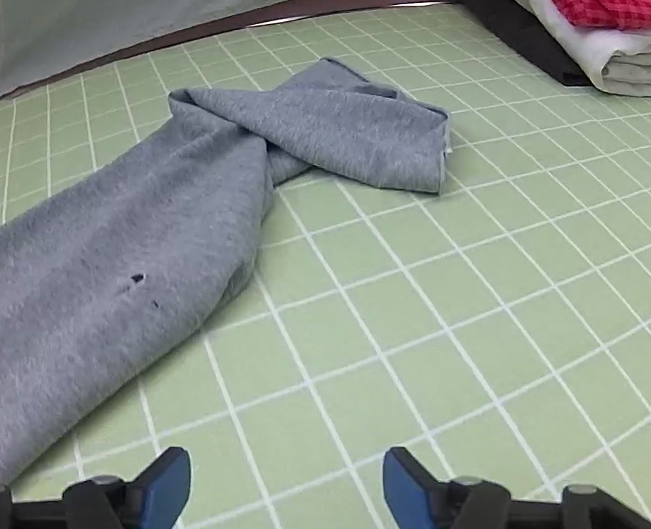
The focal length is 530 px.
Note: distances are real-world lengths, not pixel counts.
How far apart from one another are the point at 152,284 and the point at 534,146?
0.961 feet

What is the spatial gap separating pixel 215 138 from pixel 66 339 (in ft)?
0.524

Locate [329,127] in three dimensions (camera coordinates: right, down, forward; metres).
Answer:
(0.003, -0.091, 0.344)

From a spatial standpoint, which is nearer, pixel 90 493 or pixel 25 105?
pixel 90 493

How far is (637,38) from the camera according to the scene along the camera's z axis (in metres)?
0.407

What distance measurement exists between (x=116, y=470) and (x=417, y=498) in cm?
15.3

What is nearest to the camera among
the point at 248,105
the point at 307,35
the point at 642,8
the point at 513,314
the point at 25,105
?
the point at 513,314

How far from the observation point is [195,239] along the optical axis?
26.7 centimetres

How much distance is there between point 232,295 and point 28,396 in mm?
112

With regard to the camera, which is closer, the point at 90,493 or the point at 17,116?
the point at 90,493

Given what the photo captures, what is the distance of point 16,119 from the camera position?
43.0cm

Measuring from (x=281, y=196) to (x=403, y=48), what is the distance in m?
0.271

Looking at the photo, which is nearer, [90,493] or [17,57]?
[90,493]

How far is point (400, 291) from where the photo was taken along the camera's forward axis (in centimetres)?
27.0

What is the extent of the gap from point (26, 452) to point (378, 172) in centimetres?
25.1

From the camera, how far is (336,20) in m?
0.558

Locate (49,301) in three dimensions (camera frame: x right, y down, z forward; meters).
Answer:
(-0.144, 0.017, 0.249)

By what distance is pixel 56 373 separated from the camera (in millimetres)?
209

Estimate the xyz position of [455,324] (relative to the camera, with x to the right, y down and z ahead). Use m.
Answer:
(0.065, 0.029, 0.255)

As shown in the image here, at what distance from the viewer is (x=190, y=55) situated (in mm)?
498

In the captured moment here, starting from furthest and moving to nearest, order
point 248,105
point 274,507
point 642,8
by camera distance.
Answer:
point 642,8 → point 248,105 → point 274,507

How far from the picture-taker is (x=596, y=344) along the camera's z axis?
9.70 inches

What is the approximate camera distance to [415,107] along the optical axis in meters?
0.354
